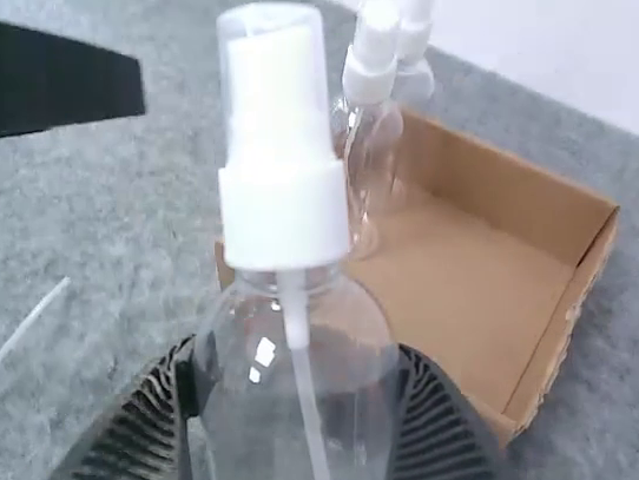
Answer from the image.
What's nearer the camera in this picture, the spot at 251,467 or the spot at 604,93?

Should be the spot at 251,467.

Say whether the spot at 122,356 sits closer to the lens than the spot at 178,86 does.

yes

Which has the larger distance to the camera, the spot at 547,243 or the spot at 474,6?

It's the spot at 474,6.

